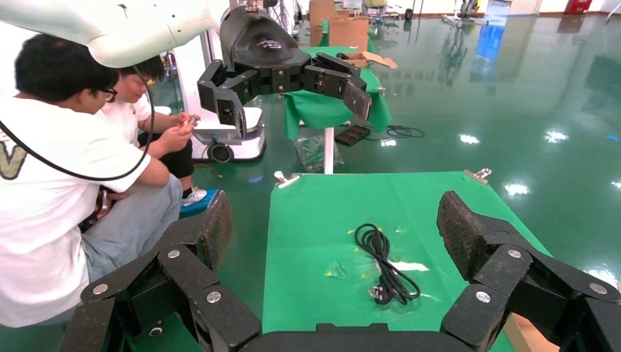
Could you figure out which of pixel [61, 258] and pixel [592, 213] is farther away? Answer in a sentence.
Of the pair pixel [61, 258] and pixel [592, 213], the one farther out is pixel [592, 213].

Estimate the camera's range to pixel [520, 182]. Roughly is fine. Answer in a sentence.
Pixel [520, 182] is at a depth of 219 cm.

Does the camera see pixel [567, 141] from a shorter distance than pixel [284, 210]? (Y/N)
N.

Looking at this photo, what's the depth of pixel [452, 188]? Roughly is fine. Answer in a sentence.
The camera is separated from pixel [452, 188] by 88 cm.

